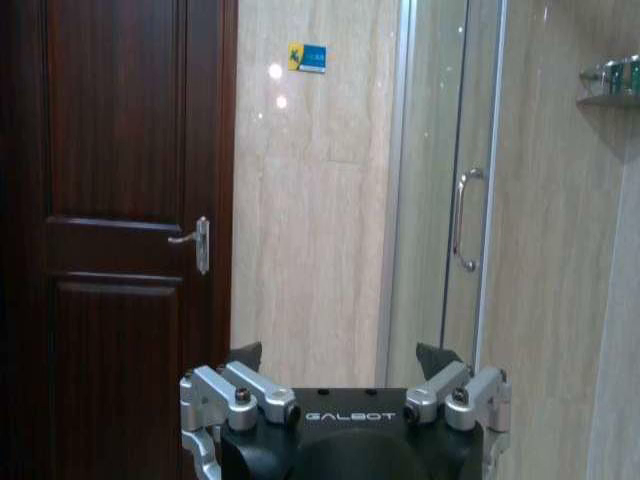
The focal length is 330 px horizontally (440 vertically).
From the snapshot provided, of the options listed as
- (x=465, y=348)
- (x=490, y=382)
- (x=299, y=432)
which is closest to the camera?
(x=299, y=432)

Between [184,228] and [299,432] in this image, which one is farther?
[184,228]

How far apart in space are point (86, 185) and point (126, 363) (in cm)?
46.1

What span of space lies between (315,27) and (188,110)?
0.457 m

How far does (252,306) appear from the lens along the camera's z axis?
1.042m

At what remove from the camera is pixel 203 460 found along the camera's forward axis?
14.0cm

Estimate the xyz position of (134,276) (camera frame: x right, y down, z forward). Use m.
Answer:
(-0.634, 0.072, 1.081)

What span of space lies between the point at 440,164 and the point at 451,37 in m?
0.217

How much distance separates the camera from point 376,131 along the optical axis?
3.412ft

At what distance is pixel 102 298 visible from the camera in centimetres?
107.3

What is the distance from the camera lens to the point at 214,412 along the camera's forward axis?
140mm

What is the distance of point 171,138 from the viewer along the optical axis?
1063 mm

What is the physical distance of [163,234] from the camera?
1.082 m

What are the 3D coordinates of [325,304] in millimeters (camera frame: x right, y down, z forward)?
(5, 140, 1070)

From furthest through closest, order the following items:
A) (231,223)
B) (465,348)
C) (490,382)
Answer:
(231,223), (465,348), (490,382)

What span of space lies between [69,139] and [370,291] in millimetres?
1035

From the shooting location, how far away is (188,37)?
3.428 ft

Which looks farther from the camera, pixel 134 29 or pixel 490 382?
pixel 134 29

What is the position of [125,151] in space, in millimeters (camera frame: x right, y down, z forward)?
(-646, -235, 1049)

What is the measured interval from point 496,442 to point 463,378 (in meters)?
0.029

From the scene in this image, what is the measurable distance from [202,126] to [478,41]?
0.830 m

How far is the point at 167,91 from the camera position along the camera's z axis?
1051 millimetres

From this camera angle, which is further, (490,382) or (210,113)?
(210,113)
